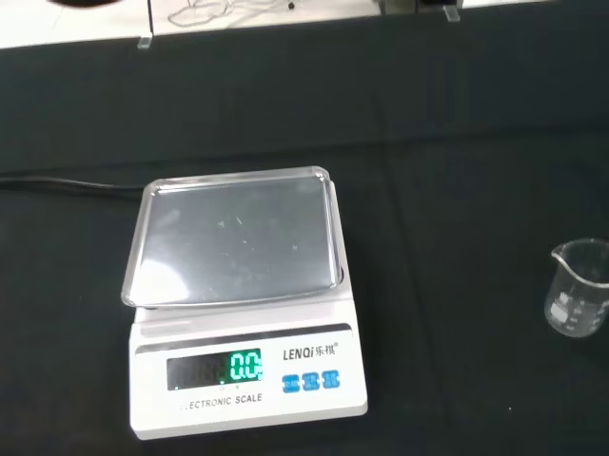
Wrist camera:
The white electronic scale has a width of 183mm.
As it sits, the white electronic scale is 75mm tall.
